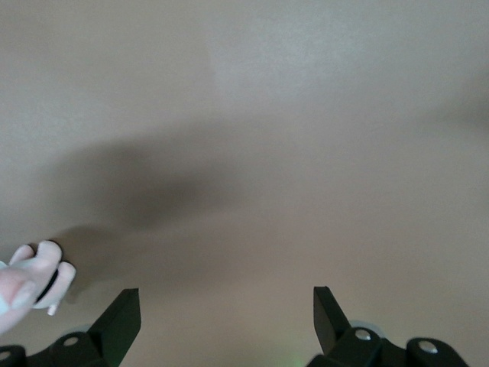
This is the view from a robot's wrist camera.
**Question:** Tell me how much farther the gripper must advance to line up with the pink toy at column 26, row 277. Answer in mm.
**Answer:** 281 millimeters

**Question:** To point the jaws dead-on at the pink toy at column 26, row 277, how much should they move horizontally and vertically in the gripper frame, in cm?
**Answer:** left: 32.7 centimeters; down: 11.6 centimeters

